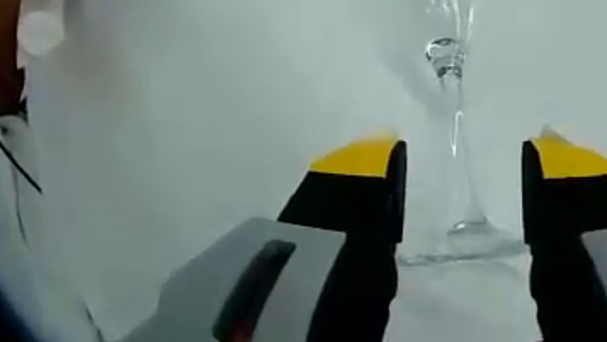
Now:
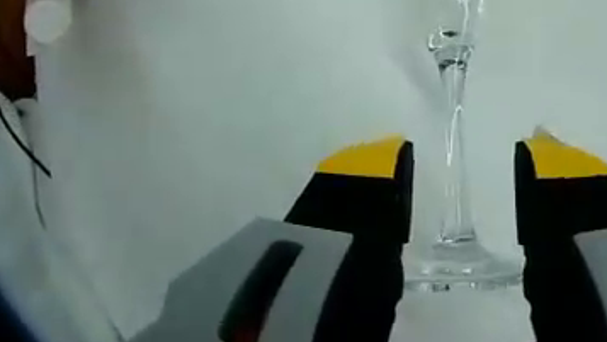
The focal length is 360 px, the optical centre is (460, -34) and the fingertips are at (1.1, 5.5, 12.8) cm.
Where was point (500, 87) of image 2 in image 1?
[494, 91]
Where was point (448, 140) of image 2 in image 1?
[451, 133]
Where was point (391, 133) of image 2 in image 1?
[385, 133]
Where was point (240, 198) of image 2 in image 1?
[233, 198]
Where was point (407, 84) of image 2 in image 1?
[401, 90]
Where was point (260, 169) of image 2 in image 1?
[251, 172]
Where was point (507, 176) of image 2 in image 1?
[514, 174]
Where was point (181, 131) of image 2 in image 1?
[171, 137]
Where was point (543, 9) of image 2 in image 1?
[528, 22]
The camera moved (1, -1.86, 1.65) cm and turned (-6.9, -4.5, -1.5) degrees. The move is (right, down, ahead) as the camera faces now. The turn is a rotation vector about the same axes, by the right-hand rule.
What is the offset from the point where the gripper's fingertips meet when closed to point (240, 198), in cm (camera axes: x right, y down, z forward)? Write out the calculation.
Same point in image 1: (233, 198)
Lens distortion: too large to triangulate
Depth by eye ~ 14.0 cm
Right of the camera ~ -12.2 cm
Down from the camera ~ 12.8 cm
From the fingertips = (right, down, depth) - fingertips = (-12.2, 12.8, 14.0) - (1.1, 5.5, 12.8) = (-13.3, 7.3, 1.2) cm
Would the fingertips close on that exact spot? no
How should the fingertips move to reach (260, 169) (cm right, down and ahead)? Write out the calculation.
Same point in image 1: (251, 172)
Lens distortion: noticeable, but triangulation still works here
Without the rotation = (251, 172) rotated by (6.9, 4.5, 1.5) degrees = (293, 107)
Disparity in y = 107 - 169 = -62 px
Pixels from centre = 107 - (-34) = 141 px
Depth = (focal length * move down - pixels from centre * move ahead) / disparity = (360 * (-1.86) - 141 * 1.65) / (-62) = (-669.6 - 232.65) / (-62) = -902.25 / (-62) = 14.6 cm
Right of the camera ~ -10.5 cm
Down from the camera ~ 10.7 cm
From the fingertips = (right, down, depth) - fingertips = (-10.5, 10.7, 14.6) - (1.1, 5.5, 12.8) = (-11.6, 5.2, 1.8) cm
Would the fingertips close on that exact spot? no
